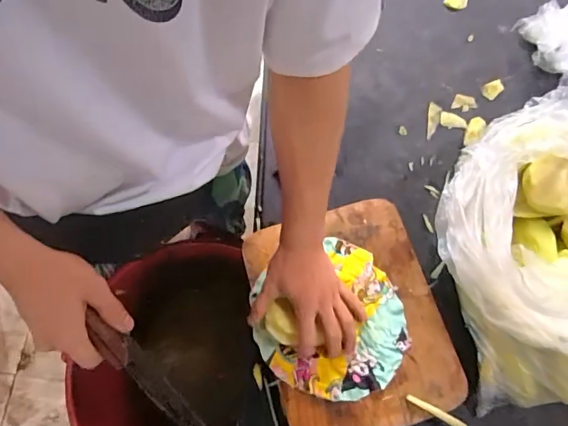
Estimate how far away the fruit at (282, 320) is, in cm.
55.4
